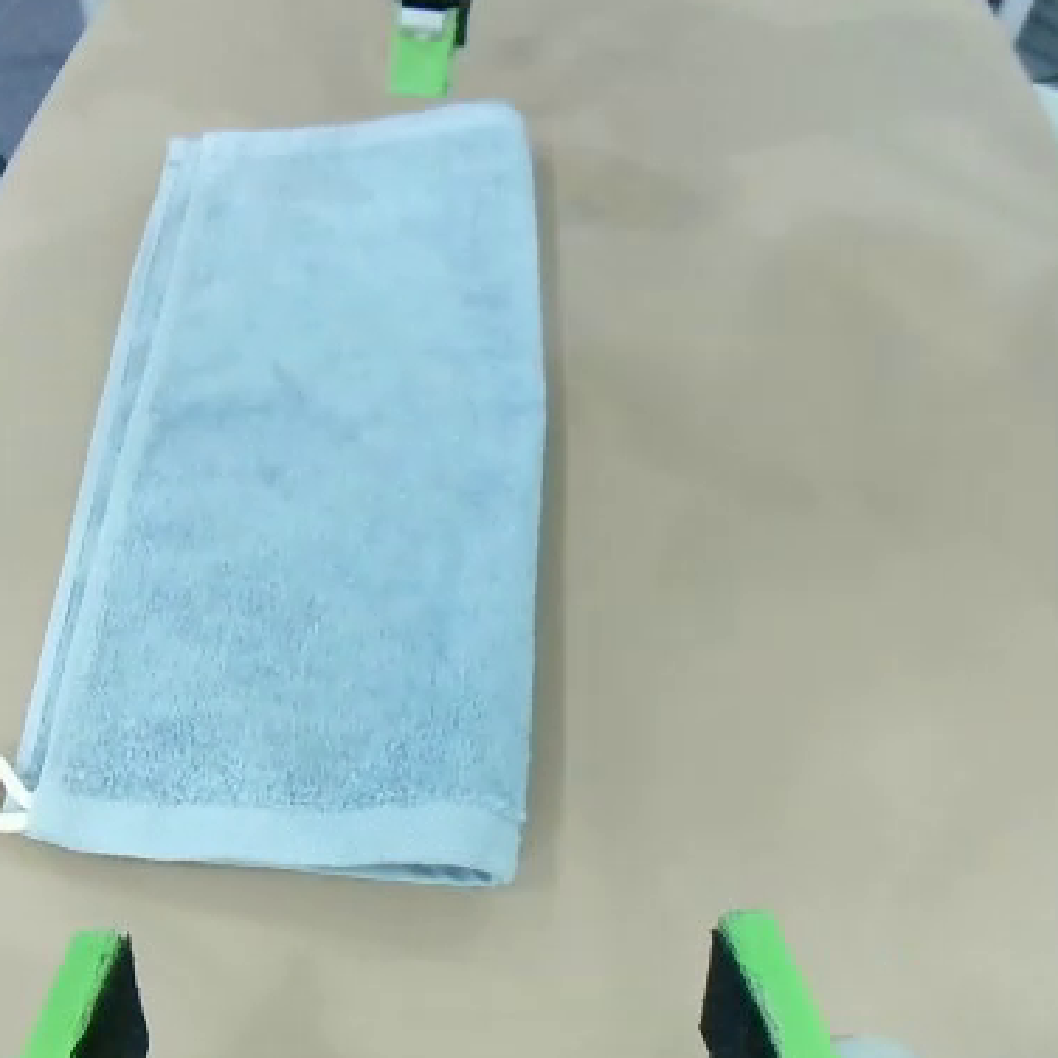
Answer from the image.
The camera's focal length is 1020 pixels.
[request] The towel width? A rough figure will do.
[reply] 18 cm
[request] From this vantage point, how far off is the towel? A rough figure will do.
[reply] 36 cm
